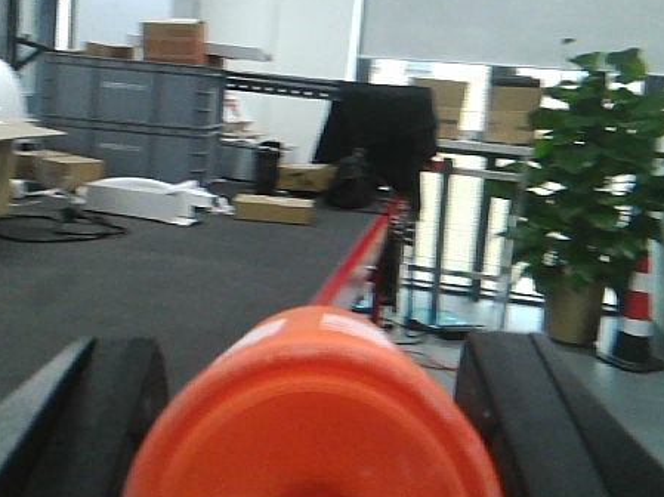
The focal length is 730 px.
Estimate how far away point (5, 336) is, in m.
1.054
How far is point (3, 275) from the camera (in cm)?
135.9
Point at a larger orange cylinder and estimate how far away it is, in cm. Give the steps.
Pixel: (317, 474)
Edge pixels: (151, 431), (475, 431)
Size in pixels = 475 - 151 = 324 px
Real size ≈ 3.9 cm
Depth = focal length * real size / size in pixels = 730 * 3.9 / 324 = 8.8 cm
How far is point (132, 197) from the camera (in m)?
1.993
